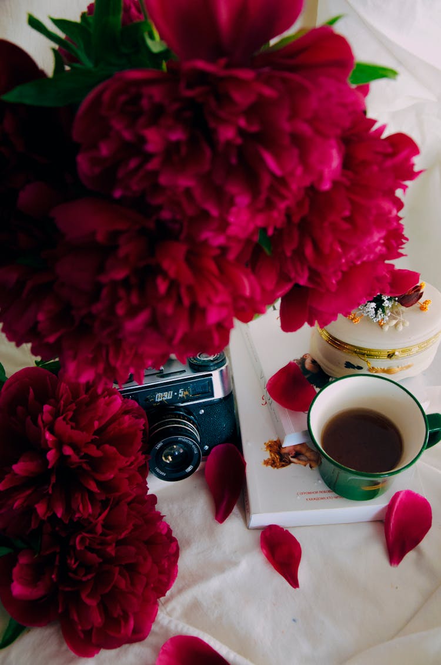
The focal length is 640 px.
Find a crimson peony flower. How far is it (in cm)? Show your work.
Position in the image: (345, 231)
Edges: (293, 329), (395, 135)
Apparent span = √((395 - 293)² + (329 - 135)²) = 219 px
Real span ≈ 11.2 cm
Distance = focal length · real span / apparent span = 640 · 11.2 / 219 = 32.7 cm
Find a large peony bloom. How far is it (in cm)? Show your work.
Position in the image: (221, 137)
Edges: (79, 165), (363, 107)
Apparent span = √((363 - 79)² + (165 - 107)²) = 290 px
Real span ≈ 13.5 cm
Distance = focal length · real span / apparent span = 640 · 13.5 / 290 = 29.8 cm
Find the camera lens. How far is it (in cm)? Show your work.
Position in the image: (173, 443)
Edges: (170, 407), (177, 479)
Apparent span = √((177 - 170)² + (479 - 407)²) = 72 px
Real span ≈ 6.2 cm
Distance = focal length · real span / apparent span = 640 · 6.2 / 72 = 55.1 cm
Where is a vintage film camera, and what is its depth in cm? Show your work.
Position in the image: (186, 412)
Edges: (168, 479), (201, 353)
Apparent span = √((201 - 168)² + (479 - 353)²) = 130 px
Real span ≈ 11.1 cm
Distance = focal length · real span / apparent span = 640 · 11.1 / 130 = 54.6 cm
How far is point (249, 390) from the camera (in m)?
0.627
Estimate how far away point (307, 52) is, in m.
0.306
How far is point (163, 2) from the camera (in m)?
0.303
